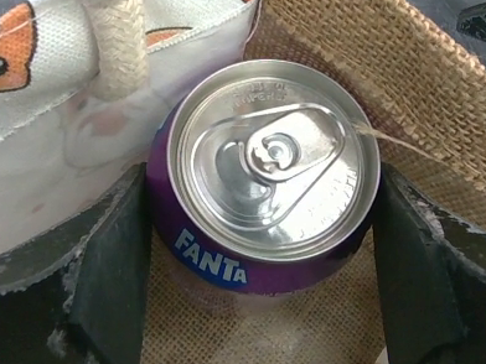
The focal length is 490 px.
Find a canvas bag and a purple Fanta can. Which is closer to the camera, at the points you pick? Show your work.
Canvas bag: at (6, 134), depth ≈ 9.8 cm
Purple Fanta can: at (264, 173), depth ≈ 11.8 cm
Comparison: 9.8 < 11.8
Closer: canvas bag
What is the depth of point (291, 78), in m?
0.129
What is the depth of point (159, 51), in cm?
10.6
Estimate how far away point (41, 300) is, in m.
0.068
